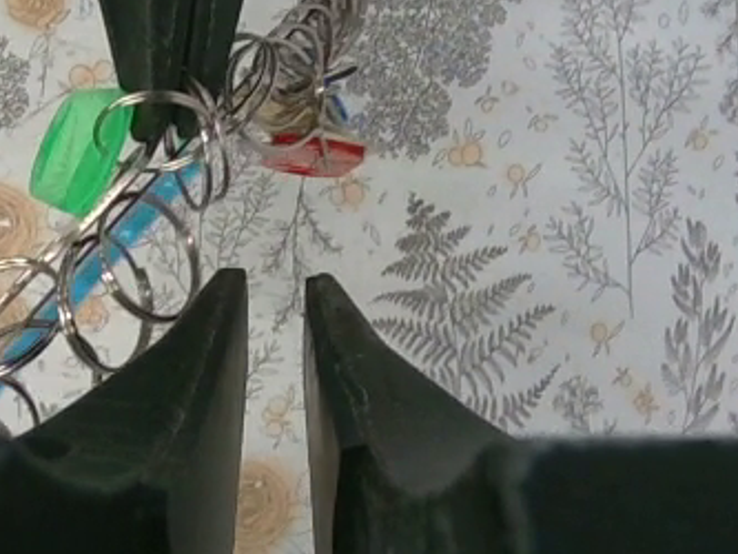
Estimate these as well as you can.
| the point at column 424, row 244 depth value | 16.4 inches |
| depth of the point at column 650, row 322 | 17.6 inches |
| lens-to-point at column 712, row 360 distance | 17.9 inches |
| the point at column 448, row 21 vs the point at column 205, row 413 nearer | The point at column 205, row 413 |
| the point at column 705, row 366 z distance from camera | 17.9 inches |
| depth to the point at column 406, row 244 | 16.4 inches |
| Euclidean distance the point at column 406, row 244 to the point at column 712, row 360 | 6.6 inches |
